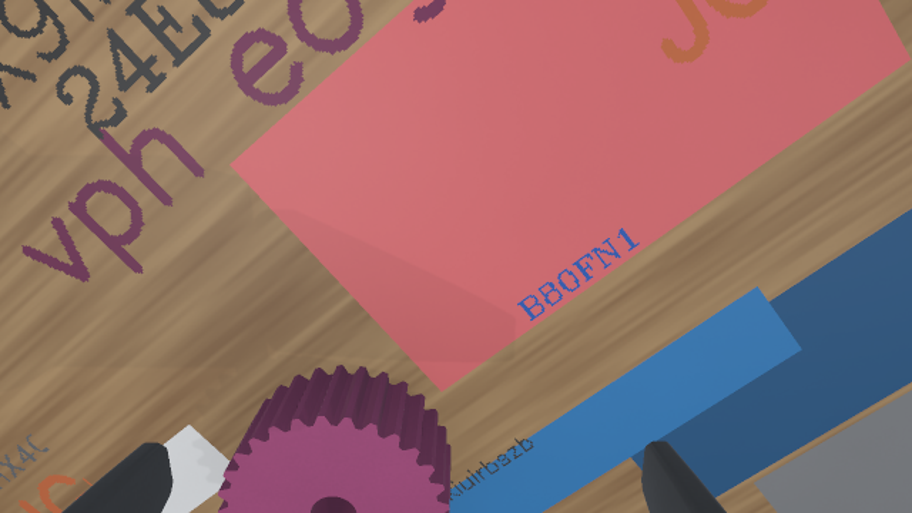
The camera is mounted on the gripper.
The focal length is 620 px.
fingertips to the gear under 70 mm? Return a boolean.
true
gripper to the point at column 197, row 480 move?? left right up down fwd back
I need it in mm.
left 64, down 39, forward 44
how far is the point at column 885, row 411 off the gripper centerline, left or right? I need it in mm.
right 127
